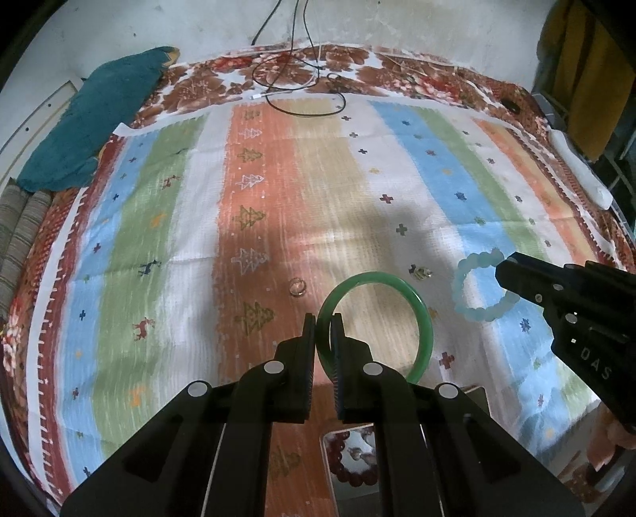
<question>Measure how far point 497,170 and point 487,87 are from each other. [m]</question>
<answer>about 0.635 m</answer>
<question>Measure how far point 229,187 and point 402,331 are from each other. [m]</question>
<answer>about 0.295 m</answer>
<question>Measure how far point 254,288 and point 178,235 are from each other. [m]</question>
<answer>about 0.135 m</answer>
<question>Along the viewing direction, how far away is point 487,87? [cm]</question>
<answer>about 63.2 cm</answer>
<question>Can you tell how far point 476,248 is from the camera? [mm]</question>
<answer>about 296 mm</answer>
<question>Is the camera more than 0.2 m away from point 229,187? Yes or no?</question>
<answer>yes</answer>
